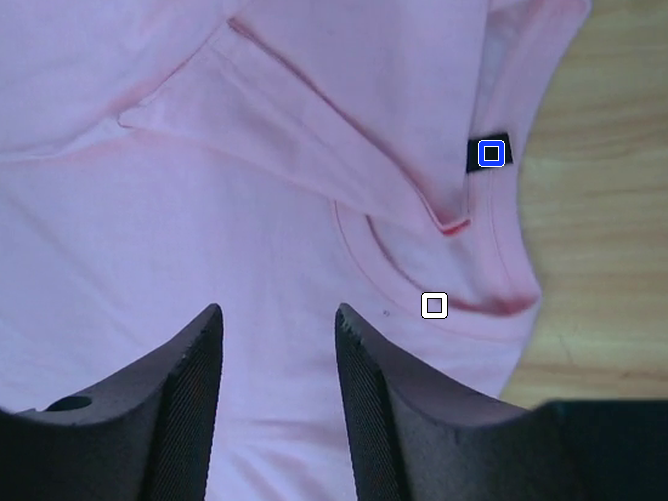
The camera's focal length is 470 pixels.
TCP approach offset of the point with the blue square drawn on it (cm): 10.3
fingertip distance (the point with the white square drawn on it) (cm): 13.6
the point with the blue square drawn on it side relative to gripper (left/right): right
